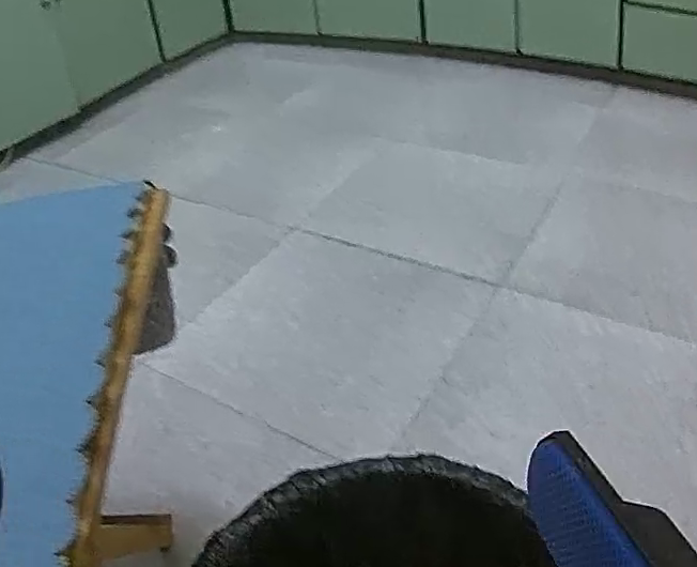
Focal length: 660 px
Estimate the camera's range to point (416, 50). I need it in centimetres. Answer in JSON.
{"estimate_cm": 227.6}
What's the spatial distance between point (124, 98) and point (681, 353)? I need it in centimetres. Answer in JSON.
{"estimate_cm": 205.7}
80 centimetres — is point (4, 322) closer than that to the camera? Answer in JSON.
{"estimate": true}
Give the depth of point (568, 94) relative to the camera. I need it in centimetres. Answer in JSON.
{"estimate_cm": 190.5}
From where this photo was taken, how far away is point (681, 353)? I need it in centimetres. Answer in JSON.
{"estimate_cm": 101.8}
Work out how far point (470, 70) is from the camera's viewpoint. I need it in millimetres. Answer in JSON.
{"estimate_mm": 2129}
